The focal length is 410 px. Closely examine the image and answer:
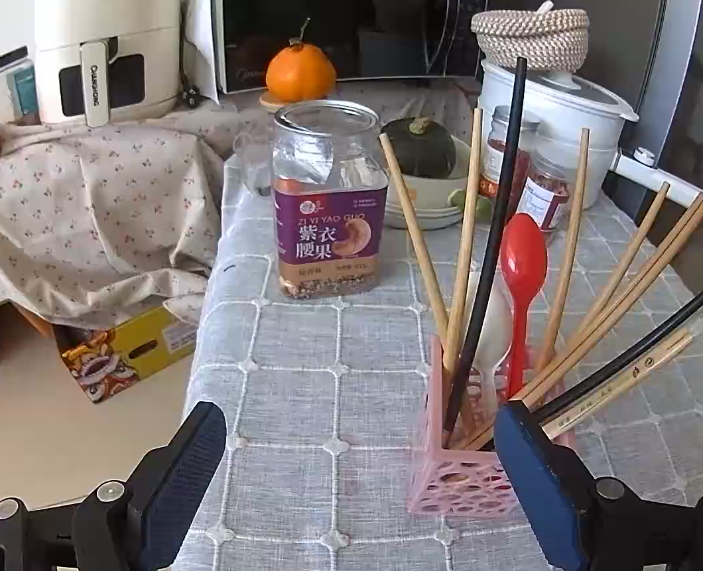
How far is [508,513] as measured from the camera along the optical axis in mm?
235

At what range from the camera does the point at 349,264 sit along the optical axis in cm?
37.2

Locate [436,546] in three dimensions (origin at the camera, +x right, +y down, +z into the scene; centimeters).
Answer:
(5.4, 16.7, 21.8)

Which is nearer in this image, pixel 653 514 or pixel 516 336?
pixel 653 514

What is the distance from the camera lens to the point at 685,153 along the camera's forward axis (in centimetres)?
60.7

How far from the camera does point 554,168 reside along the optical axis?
1.325 feet

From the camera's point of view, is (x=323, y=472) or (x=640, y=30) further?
(x=640, y=30)

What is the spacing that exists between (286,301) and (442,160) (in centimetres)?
23.9

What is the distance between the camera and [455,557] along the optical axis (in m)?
0.211

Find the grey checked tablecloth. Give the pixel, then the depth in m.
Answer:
[308, 355], 0.338 m

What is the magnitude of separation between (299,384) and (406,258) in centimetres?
19.4

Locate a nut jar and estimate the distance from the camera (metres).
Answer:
(328, 202), 0.321 metres

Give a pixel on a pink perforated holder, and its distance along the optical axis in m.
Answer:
(454, 487), 0.202 m

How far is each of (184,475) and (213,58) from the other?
1.828 feet

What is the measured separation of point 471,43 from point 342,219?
51.9 cm

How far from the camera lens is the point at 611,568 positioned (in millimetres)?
47

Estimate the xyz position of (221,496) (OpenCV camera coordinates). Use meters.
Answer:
(-0.089, 0.141, 0.238)

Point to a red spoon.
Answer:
(524, 262)

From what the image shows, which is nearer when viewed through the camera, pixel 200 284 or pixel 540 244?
pixel 540 244

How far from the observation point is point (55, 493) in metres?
0.471

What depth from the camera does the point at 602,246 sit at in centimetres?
49.1
